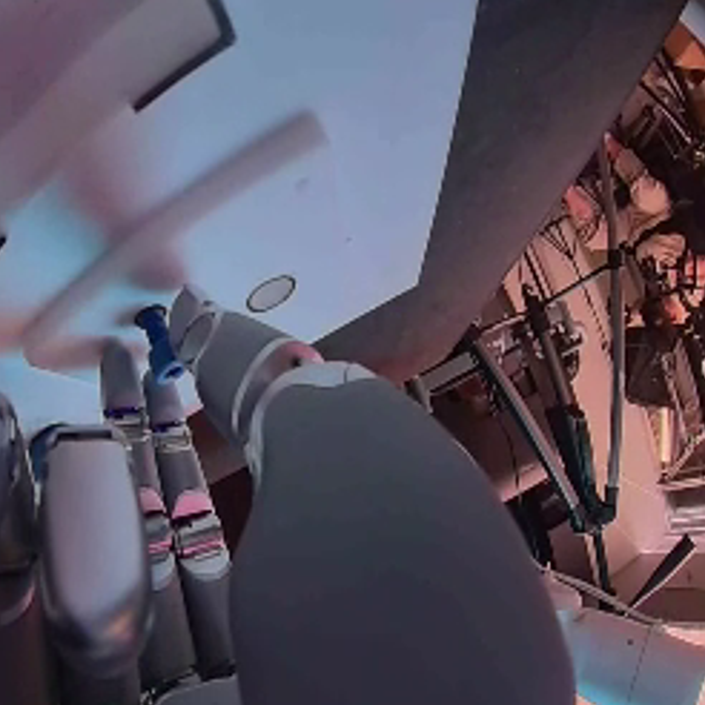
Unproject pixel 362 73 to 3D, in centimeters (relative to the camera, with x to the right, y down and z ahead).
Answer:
(0.5, -6.1, 9.9)

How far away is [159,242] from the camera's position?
0.330 ft

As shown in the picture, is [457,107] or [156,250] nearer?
[156,250]

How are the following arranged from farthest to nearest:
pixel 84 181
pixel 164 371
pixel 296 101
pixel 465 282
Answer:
pixel 465 282, pixel 164 371, pixel 296 101, pixel 84 181

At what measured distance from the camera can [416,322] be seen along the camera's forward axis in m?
0.363

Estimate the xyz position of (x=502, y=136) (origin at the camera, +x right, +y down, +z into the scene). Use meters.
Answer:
(0.070, -0.079, 0.166)

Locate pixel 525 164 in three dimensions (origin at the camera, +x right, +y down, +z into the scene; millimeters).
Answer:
(96, -83, 200)

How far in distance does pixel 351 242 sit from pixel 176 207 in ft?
0.290

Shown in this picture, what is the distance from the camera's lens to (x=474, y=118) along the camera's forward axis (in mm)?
145

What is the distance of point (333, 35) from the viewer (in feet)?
0.277

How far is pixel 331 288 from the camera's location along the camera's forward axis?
0.199 meters

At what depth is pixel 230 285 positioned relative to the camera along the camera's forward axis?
5.48 inches

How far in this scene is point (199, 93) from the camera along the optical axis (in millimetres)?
77

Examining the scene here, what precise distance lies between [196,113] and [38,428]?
0.457 ft

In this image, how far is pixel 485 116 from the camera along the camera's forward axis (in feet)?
0.479

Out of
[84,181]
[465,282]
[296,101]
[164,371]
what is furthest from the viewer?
[465,282]

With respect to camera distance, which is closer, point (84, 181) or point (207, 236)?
point (84, 181)

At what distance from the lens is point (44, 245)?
7.9cm

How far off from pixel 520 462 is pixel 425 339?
121.0 centimetres

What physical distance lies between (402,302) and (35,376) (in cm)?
24.2

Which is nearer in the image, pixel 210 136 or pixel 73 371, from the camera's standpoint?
pixel 210 136

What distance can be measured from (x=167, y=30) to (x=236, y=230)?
0.233 feet

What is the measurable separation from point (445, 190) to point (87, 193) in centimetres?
15.3
